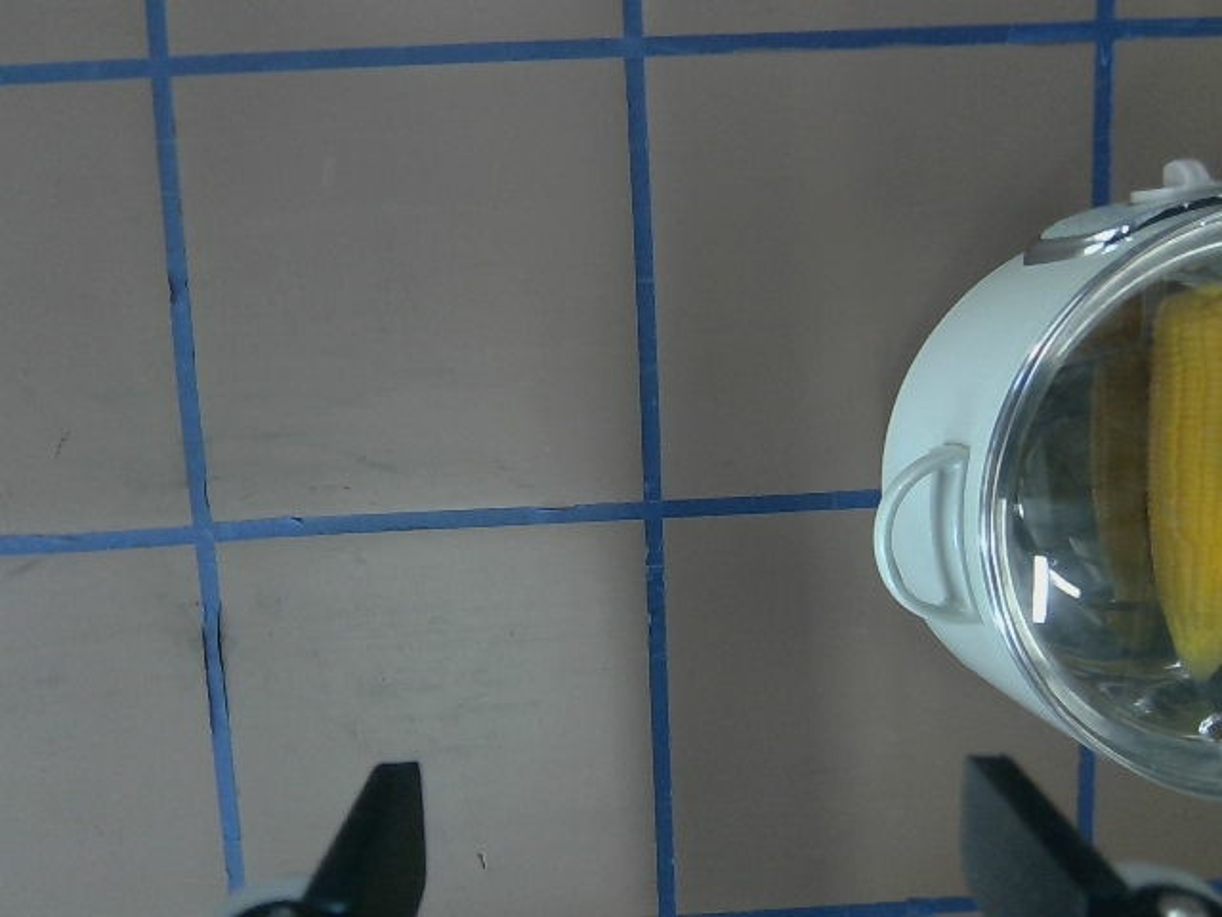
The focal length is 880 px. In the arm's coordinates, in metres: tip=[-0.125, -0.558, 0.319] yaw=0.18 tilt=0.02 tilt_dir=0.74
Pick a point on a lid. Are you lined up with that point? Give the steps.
Lid: at (1100, 511)
Spot straight below the gripper: (630, 512)
Gap right in the image ≈ 0.227 m
Gap up in the image ≈ 0.006 m
Image right, in the arm's axes = (cos(yaw), sin(yaw)) = (cos(0.18), sin(0.18)) = (0.984, 0.179)
Image up, in the arm's axes = (-sin(yaw), cos(yaw)) = (-0.179, 0.984)
Move = gap right * image right + gap up * image up = 0.227 * (0.984, 0.179) + 0.006 * (-0.179, 0.984) = (0.222, 0.047) m
Target = tip + move = (-0.125, -0.558) + (0.222, 0.047) = (0.097, -0.511) m
Length of the move = sqrt(0.222^2 + 0.047^2) = 0.227 m
Lined up (within 0.02 m)? 0.227 >= 0.02, so no
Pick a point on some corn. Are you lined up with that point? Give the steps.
Corn: at (1186, 358)
Spot straight below the gripper: (630, 512)
Gap right in the image ≈ 0.242 m
Gap up in the image ≈ 0.080 m
Image right, in the arm's axes = (cos(yaw), sin(yaw)) = (cos(0.18), sin(0.18)) = (0.984, 0.179)
Image up, in the arm's axes = (-sin(yaw), cos(yaw)) = (-0.179, 0.984)
Move = gap right * image right + gap up * image up = 0.242 * (0.984, 0.179) + 0.080 * (-0.179, 0.984) = (0.224, 0.122) m
Target = tip + move = (-0.125, -0.558) + (0.224, 0.122) = (0.099, -0.436) m
Length of the move = sqrt(0.224^2 + 0.122^2) = 0.255 m
Lined up (within 0.02 m)? 0.255 >= 0.02, so no
